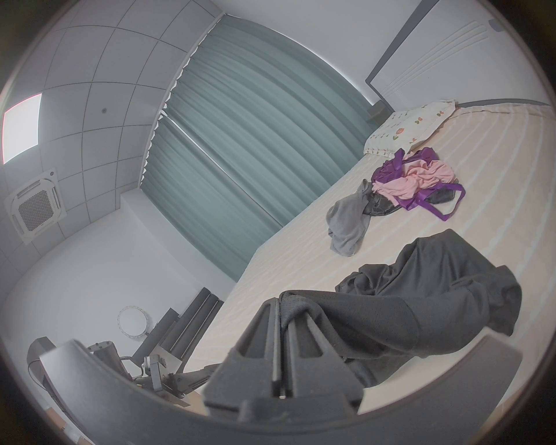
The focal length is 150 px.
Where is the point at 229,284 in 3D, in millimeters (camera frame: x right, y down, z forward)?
(-921, 1192, 2703)

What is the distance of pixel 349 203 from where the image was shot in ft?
1.596

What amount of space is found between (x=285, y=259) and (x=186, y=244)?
2.459 metres

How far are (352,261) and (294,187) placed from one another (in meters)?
1.384

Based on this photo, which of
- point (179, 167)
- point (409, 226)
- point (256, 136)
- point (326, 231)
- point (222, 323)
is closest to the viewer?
point (409, 226)

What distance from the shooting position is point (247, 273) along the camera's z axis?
4.266ft

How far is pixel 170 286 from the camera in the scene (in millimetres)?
2162

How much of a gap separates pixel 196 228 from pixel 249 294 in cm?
199.3

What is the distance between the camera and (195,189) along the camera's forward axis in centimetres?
204.2

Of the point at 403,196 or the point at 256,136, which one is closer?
the point at 403,196

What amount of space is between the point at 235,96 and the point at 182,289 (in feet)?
9.959

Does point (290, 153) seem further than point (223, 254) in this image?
No

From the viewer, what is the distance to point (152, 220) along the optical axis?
2.305m

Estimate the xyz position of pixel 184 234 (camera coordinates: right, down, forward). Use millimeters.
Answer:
(-1762, 215, 2565)

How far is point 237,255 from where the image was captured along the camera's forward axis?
95.18 inches

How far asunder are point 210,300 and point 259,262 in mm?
1739

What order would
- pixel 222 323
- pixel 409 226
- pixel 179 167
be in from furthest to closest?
pixel 179 167
pixel 222 323
pixel 409 226

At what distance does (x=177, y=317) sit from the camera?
1765mm

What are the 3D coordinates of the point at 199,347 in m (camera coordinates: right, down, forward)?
(-0.519, 0.824, 0.743)

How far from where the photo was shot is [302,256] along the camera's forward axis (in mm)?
714

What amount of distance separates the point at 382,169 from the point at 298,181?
1264mm

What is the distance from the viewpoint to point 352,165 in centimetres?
143.6

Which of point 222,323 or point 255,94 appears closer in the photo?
point 222,323
